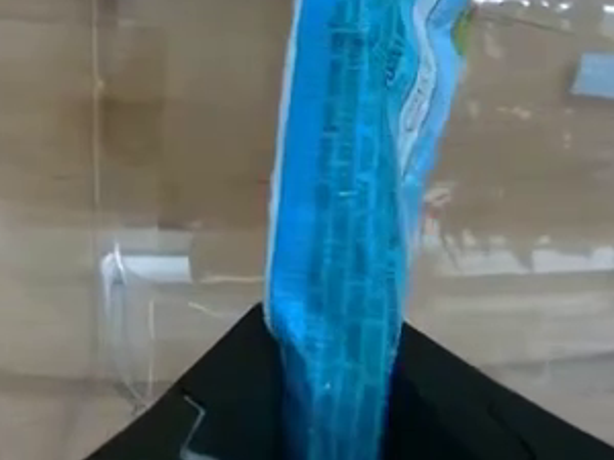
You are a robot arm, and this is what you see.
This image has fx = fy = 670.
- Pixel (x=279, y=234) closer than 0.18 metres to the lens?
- Yes
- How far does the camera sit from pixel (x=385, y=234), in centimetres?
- 7.9 centimetres
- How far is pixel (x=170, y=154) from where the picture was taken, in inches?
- 5.7 inches
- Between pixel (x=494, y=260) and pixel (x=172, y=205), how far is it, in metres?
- 0.079 metres
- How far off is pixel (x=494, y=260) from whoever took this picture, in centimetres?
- 16.6 centimetres
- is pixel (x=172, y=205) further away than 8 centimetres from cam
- Yes
